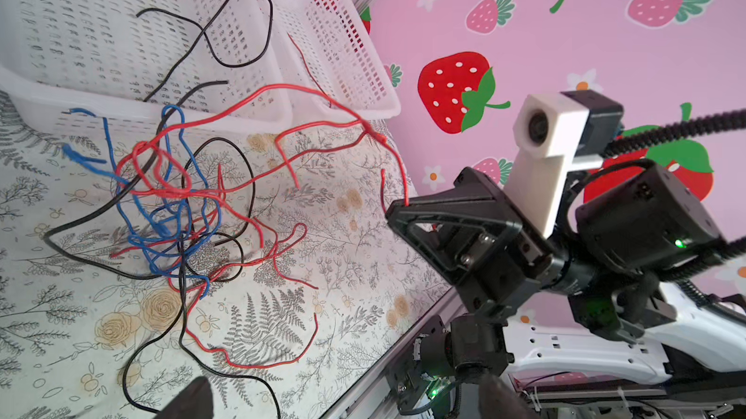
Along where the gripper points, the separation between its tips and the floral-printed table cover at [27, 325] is 123 mm.
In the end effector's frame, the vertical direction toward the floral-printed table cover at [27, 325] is down.
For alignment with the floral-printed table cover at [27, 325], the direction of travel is left.
